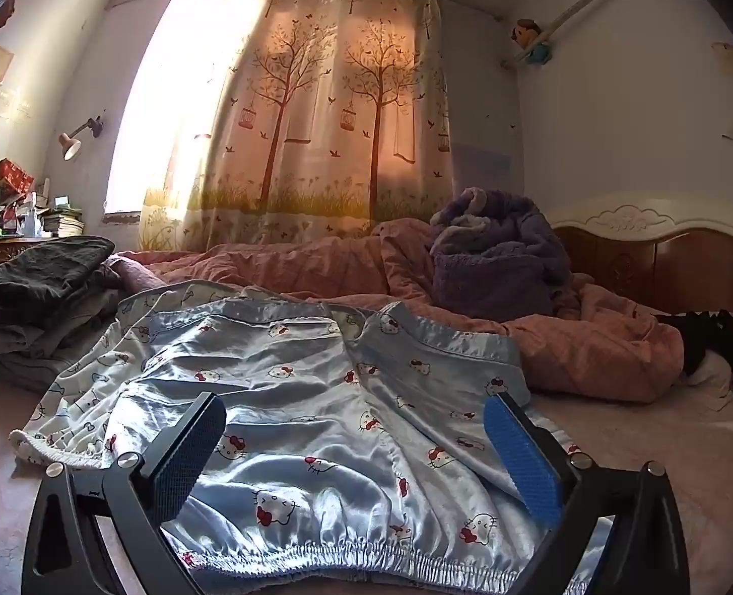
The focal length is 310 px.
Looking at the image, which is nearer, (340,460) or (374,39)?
(340,460)

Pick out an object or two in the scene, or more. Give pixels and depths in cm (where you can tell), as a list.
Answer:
- pink bed sheet [658, 448]
- purple blanket [497, 262]: 61.9 cm
- rumpled pink duvet [408, 269]: 83.5 cm

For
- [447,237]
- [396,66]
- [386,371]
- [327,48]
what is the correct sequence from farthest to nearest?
1. [396,66]
2. [327,48]
3. [447,237]
4. [386,371]

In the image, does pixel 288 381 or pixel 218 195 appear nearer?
pixel 288 381

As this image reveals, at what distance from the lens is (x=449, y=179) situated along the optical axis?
4.717 ft

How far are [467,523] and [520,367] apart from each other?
25.8cm

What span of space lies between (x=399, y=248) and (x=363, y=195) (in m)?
0.581

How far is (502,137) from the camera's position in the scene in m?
1.486

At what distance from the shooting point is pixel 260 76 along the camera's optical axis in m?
1.185

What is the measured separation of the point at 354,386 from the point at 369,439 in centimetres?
9.4

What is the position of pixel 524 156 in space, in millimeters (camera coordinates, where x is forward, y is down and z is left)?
(1524, -837, -938)

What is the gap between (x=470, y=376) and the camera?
39.6 centimetres

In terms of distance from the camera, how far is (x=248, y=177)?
4.136 ft

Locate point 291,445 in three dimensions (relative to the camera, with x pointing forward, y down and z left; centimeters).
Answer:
(24.9, 13.2, 6.6)

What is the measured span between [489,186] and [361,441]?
1.604m

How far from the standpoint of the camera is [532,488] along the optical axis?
0.065 metres

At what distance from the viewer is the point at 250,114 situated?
1201 millimetres

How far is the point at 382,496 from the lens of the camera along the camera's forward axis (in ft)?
0.550
